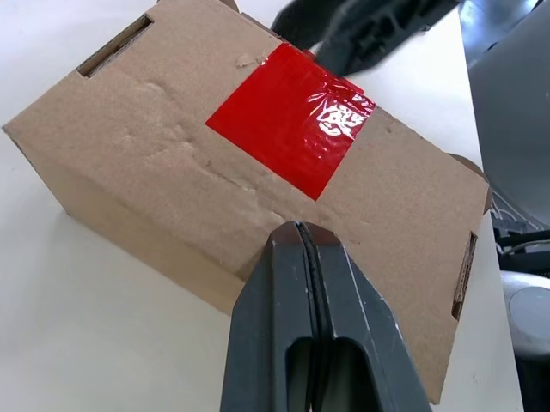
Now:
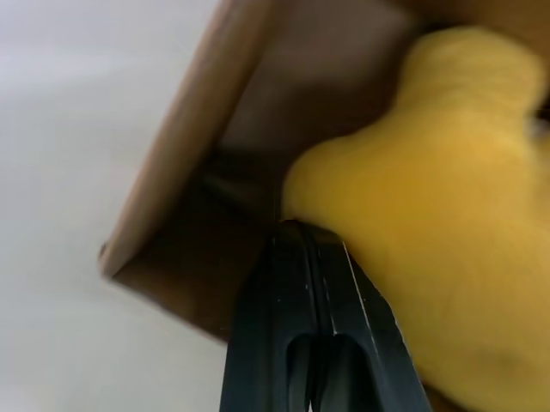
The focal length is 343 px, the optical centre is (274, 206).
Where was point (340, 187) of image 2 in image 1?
out of view
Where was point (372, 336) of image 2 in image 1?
on the gripper
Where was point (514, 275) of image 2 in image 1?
out of view
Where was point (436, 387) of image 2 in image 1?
out of view
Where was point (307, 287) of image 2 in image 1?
on the gripper
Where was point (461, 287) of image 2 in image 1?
out of view
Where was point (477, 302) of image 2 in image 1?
out of view
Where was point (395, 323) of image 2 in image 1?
on the gripper
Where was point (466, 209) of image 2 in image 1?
out of view
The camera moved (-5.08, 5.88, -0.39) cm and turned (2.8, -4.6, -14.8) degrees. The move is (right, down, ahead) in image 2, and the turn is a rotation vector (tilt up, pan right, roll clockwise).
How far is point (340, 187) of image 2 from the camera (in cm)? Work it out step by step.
Match in image 1: out of view, so can't triangulate
Depth ≈ 8.1 cm
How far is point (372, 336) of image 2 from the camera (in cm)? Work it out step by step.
Match in image 1: it moves with the camera, so can't triangulate
Depth ≈ 5.7 cm
